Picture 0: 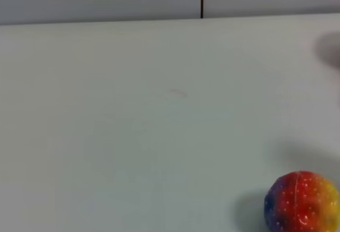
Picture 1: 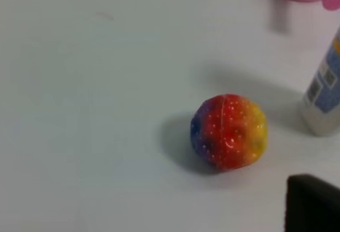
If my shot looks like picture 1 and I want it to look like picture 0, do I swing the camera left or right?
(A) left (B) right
(A)
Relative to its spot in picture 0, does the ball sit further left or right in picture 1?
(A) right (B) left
(B)
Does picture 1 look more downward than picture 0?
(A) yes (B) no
(A)
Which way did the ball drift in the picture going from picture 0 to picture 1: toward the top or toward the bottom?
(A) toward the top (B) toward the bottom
(A)
